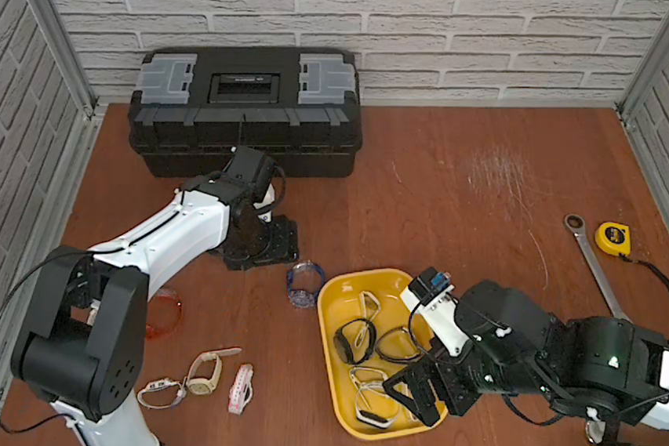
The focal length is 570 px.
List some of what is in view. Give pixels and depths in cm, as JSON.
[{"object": "white slim strap watch", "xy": [371, 306], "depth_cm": 91.1}, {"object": "cream oval face watch", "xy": [364, 416], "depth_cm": 81.4}, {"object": "small white digital watch", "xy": [161, 383], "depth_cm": 83.3}, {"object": "black digital watch", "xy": [354, 339], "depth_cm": 88.6}, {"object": "blue transparent watch", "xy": [304, 277], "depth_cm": 97.1}, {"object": "silver ratchet wrench", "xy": [575, 223], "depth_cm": 104.0}]
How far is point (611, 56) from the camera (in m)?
1.176
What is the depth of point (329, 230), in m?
1.041
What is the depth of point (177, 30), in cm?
113.2
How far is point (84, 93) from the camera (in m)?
1.226
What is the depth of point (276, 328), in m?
0.918
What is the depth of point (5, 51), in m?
0.968
